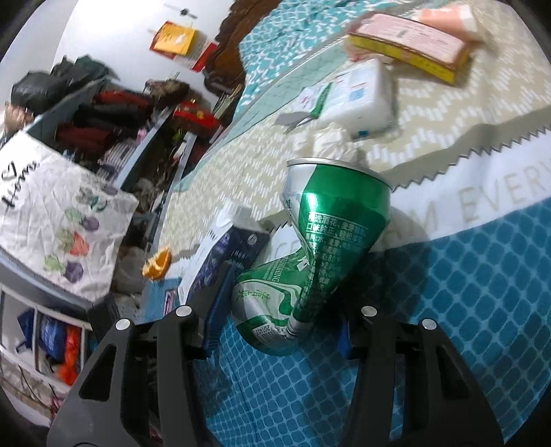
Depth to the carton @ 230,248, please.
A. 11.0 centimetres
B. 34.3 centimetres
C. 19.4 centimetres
C. 19.4 centimetres
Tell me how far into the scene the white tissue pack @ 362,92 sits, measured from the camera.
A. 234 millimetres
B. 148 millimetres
B. 148 millimetres
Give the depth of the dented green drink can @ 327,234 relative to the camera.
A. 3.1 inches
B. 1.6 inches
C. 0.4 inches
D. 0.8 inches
A. 3.1 inches
